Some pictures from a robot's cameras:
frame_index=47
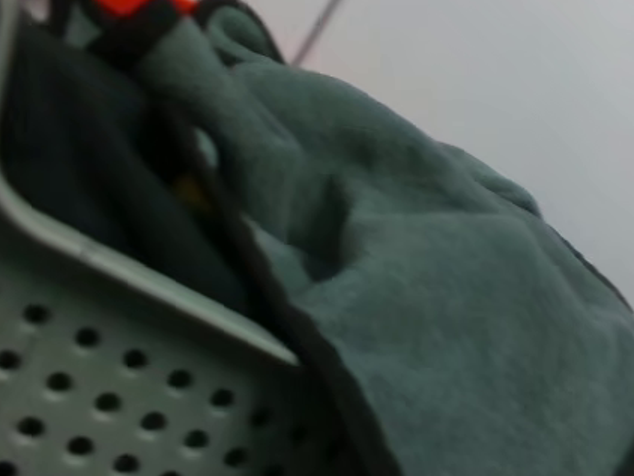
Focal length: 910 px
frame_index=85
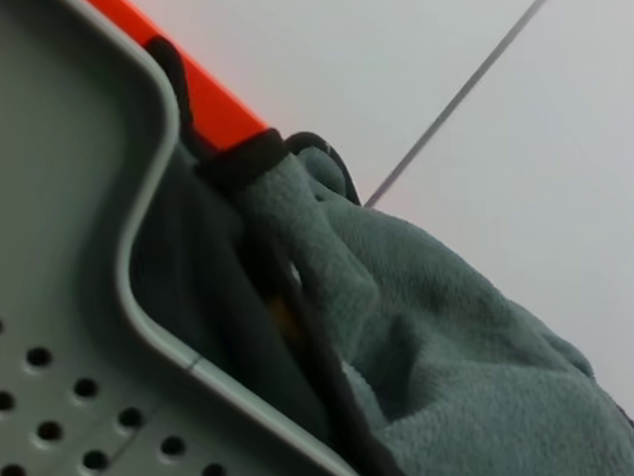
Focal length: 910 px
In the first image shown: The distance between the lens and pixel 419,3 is four hundred twenty-six millimetres.
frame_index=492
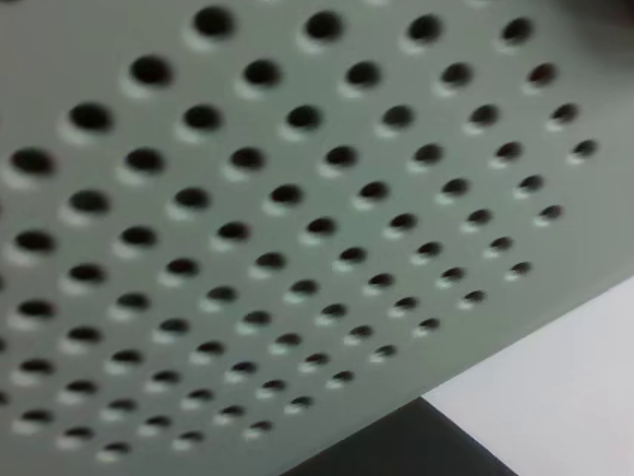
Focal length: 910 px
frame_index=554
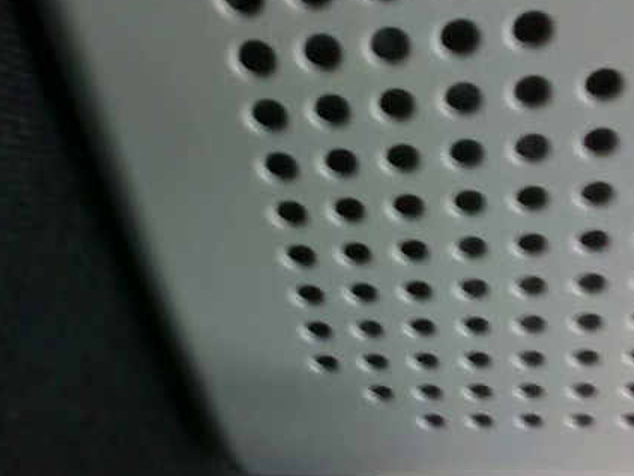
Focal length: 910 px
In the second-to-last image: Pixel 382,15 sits one hundred eighteen millimetres from the camera.
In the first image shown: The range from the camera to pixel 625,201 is five hundred seven millimetres.
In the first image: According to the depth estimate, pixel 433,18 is four hundred thirty-two millimetres from the camera.
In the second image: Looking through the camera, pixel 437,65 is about four hundred thirty-three millimetres away.
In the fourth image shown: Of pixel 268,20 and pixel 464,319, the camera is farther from pixel 464,319.
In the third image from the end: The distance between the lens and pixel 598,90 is four hundred sixty-two millimetres.
